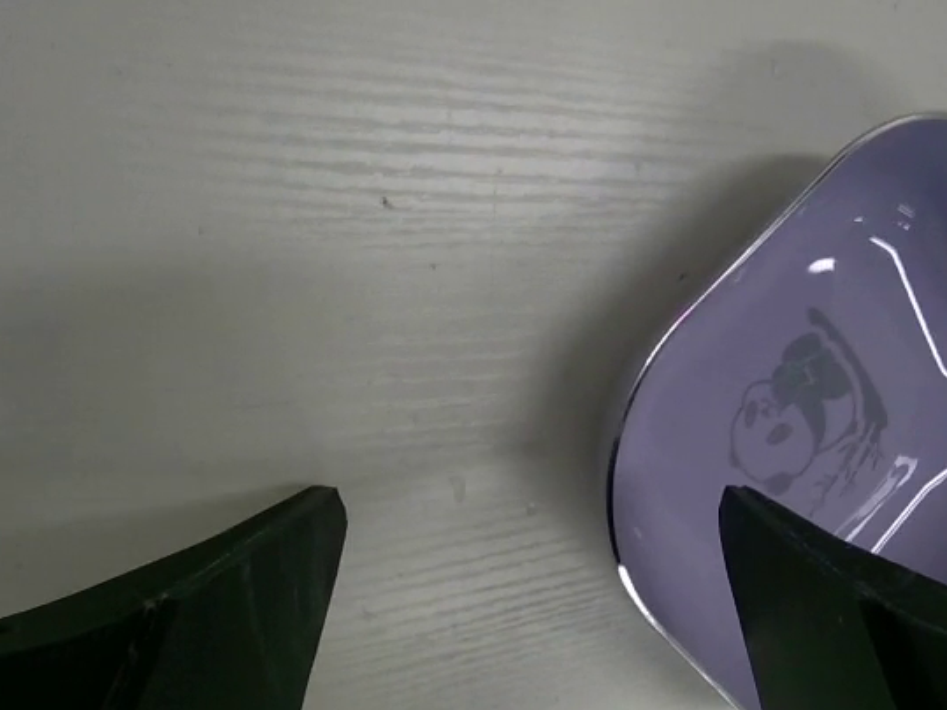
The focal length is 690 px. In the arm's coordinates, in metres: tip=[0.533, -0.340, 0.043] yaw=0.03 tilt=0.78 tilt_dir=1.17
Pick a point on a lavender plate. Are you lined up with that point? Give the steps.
Lavender plate: pixel (891, 369)
Going straight down, the gripper lands at: (499, 476)
Offset right in the picture ≈ 0.122 m
Offset up in the picture ≈ 0.019 m
Picture right, in the arm's axes = (cos(yaw), sin(yaw)) = (cos(0.03), sin(0.03)) = (1.000, 0.030)
Picture up, in the arm's axes = (-sin(yaw), cos(yaw)) = (-0.030, 1.000)
Move = offset right × picture right + offset up × picture up = 0.122 × (1.000, 0.030) + 0.019 × (-0.030, 1.000) = (0.121, 0.023) m
New position = tip + move = (0.533, -0.340) + (0.121, 0.023) = (0.654, -0.317) m
Distance to move = √(0.121² + 0.023²) = 0.123 m
Lined up (within 0.02 m)? 0.123 ≥ 0.02, so no
